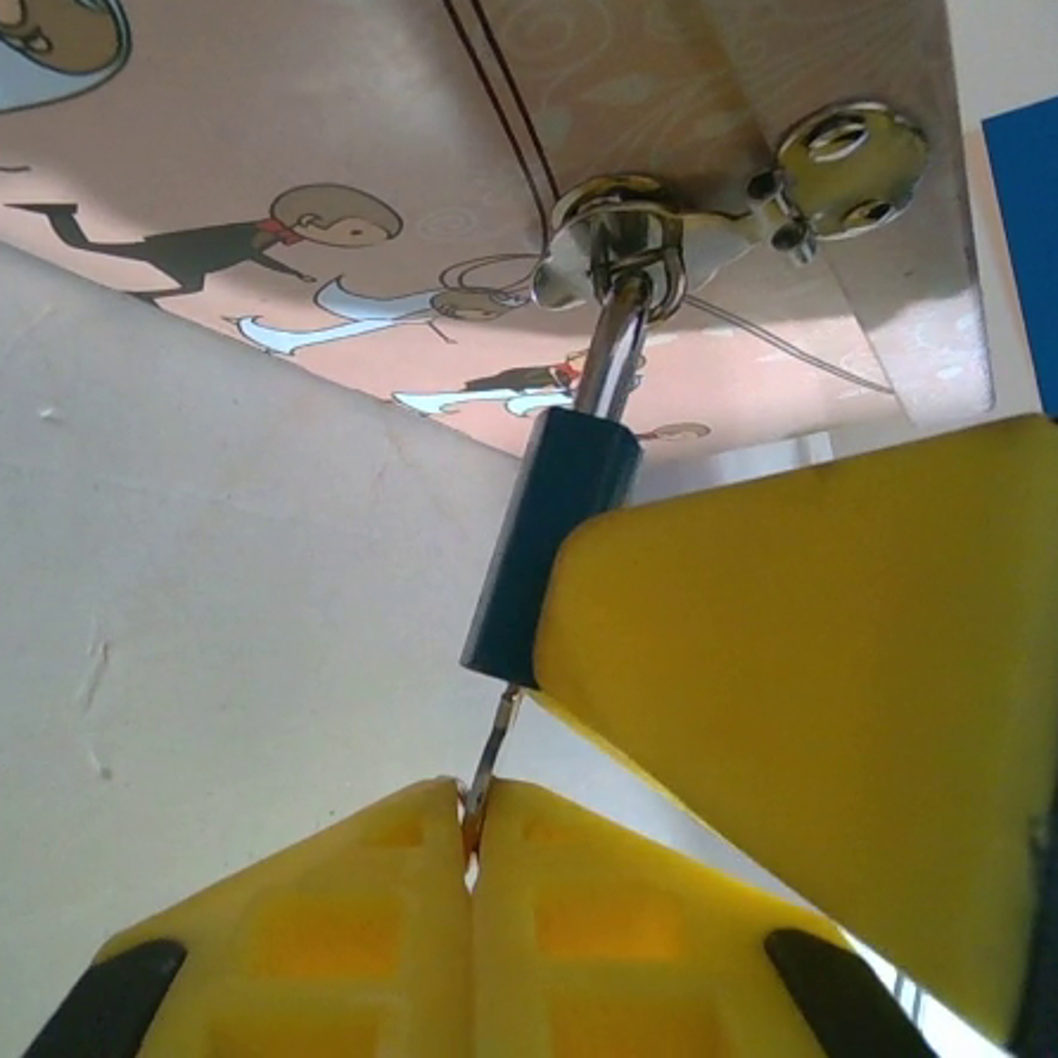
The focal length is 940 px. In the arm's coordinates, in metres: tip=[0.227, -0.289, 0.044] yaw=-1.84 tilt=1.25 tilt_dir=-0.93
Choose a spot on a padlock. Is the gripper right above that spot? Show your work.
Padlock: at (549, 542)
Where the gripper would land: (226, 841)
Gap right in the image ≈ -0.016 m, after correcting for the viewing angle (in raw pixels, the point is right of the landing spot)
Gap up in the image ≈ 0.023 m
Image right, in the arm's axes = (cos(yaw), sin(yaw)) = (cos(-1.84), sin(-1.84)) = (-0.266, -0.964)
Image up, in the arm's axes = (-sin(yaw), cos(yaw)) = (0.964, -0.266)
Move = gap right · image right + gap up · image up = -0.016 · (-0.266, -0.964) + 0.023 · (0.964, -0.266) = (0.026, 0.009) m
New position = tip + move = (0.227, -0.289) + (0.026, 0.009) = (0.253, -0.280) m
Distance to move = √(0.026² + 0.009²) = 0.028 m
Lined up (within 0.02 m)? 0.028 ≥ 0.02, so no
